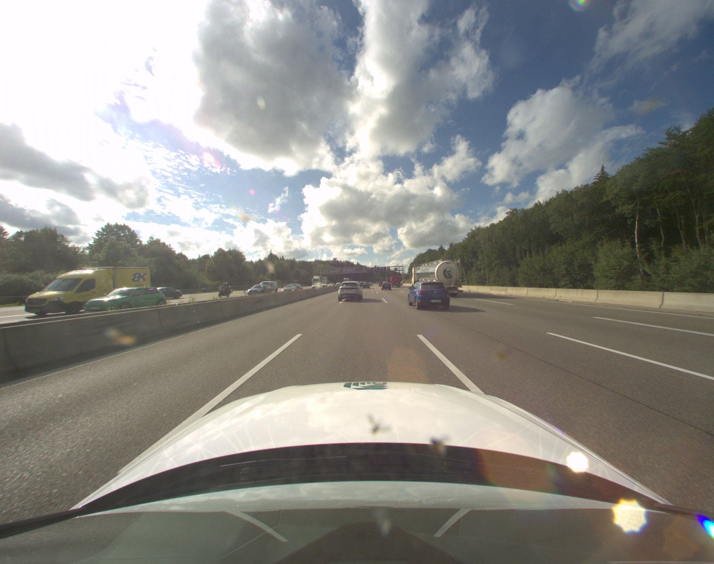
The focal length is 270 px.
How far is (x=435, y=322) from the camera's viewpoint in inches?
390

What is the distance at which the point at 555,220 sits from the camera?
48856 millimetres

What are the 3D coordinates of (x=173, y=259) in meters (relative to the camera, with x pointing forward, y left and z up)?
(52.10, 36.83, 4.12)

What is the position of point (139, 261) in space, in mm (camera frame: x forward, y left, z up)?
(43687, 36421, 3000)

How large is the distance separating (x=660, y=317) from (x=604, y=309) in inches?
101

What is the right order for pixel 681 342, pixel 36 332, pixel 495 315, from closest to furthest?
pixel 36 332, pixel 681 342, pixel 495 315

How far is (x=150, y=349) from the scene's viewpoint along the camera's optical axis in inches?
251

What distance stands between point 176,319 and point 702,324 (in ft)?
56.2

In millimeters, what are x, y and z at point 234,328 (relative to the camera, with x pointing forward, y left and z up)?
(9189, 4404, -1617)

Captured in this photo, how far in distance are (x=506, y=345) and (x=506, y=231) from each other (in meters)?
58.0

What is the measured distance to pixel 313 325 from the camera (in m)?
9.62

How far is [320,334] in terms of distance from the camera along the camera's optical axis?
7.87 m

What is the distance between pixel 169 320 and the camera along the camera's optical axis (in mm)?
8781

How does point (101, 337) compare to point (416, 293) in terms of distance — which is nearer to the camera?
point (101, 337)

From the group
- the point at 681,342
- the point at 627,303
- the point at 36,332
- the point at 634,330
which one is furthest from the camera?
the point at 627,303

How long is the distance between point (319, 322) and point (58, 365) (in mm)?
6570

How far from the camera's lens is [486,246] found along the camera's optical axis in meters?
70.3

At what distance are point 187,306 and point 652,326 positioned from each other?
50.5ft

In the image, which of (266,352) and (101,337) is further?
(101,337)

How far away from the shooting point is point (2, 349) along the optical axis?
475cm

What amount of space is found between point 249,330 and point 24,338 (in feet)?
15.1

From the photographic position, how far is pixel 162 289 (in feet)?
56.4

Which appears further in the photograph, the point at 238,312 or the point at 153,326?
the point at 238,312
